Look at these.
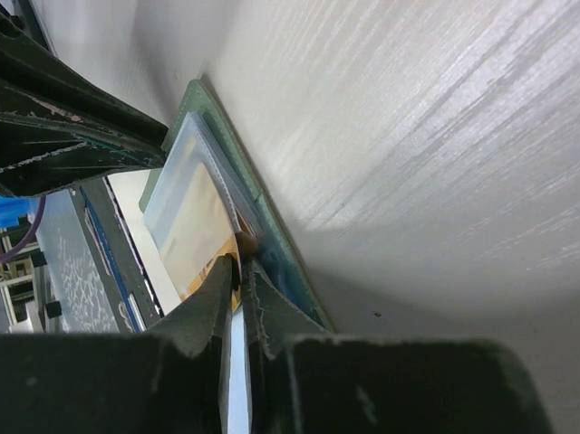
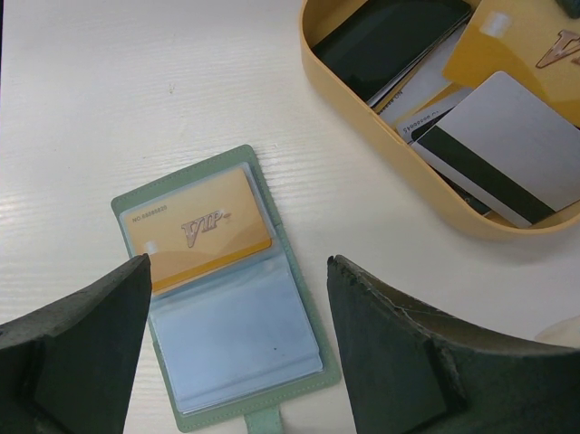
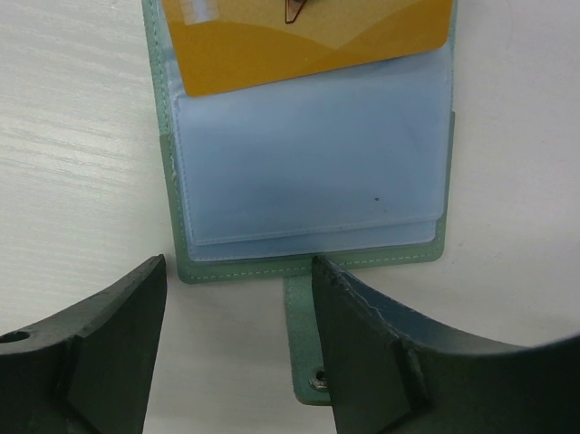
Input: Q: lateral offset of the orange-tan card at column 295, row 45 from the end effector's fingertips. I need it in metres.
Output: right 0.018 m
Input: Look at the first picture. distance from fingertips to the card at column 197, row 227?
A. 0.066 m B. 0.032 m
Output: B
